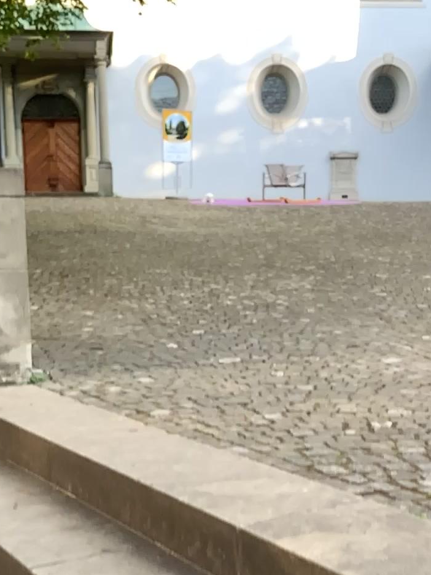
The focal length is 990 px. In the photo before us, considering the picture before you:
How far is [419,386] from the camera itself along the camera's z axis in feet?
12.1

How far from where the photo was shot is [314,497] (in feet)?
7.06

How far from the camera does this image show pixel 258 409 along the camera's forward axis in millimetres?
3435

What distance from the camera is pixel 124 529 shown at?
2.52 meters

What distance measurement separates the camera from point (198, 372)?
3.96 metres
